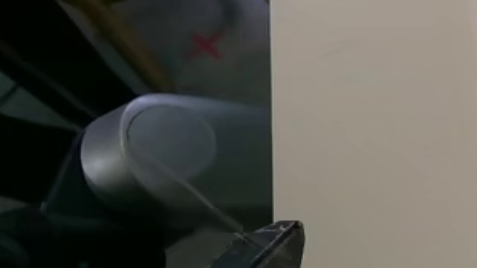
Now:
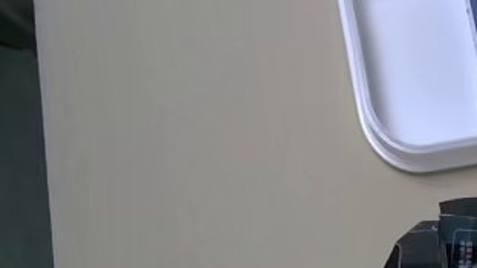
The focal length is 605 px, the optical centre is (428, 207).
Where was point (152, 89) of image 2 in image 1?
out of view
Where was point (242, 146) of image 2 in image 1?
out of view
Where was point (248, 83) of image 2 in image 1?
out of view
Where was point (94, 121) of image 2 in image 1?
out of view
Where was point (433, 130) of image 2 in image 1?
out of view
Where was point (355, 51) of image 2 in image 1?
out of view
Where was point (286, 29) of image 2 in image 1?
out of view
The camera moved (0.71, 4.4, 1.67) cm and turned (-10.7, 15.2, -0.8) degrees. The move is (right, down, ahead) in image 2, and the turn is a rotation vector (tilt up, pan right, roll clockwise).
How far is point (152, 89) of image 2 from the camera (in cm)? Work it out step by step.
In image 1: out of view, so can't triangulate
Depth by eye: about 17.2 cm
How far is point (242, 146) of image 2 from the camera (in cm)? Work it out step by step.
In image 1: out of view, so can't triangulate
Depth by eye: about 17.0 cm
